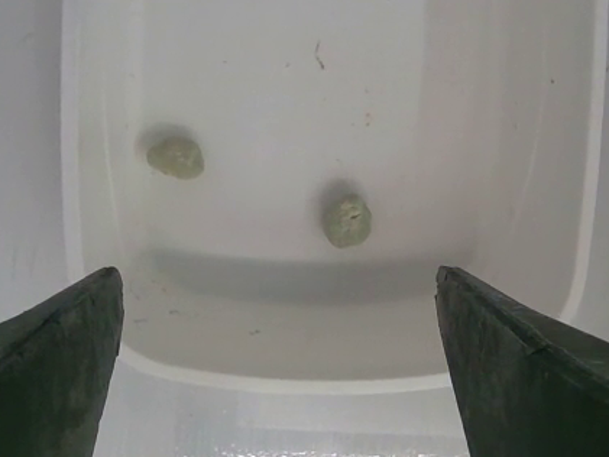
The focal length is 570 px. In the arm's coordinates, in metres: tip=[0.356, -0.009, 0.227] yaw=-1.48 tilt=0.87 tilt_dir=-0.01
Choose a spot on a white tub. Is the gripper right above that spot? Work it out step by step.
White tub: at (384, 31)
Spot straight below the gripper: (245, 239)
Offset right in the image ≈ 0.090 m
Offset up in the image ≈ 0.133 m
Image right, in the arm's axes = (cos(yaw), sin(yaw)) = (cos(-1.48), sin(-1.48)) = (0.091, -0.996)
Image up, in the arm's axes = (-sin(yaw), cos(yaw)) = (0.996, 0.091)
Move = offset right × image right + offset up × image up = 0.090 × (0.091, -0.996) + 0.133 × (0.996, 0.091) = (0.141, -0.078) m
Goal = tip + move = (0.356, -0.009) + (0.141, -0.078) = (0.497, -0.087) m
Length of the move = √(0.141² + (-0.078)²) = 0.161 m
Lined up (within 0.02 m)? 0.161 ≥ 0.02, so no
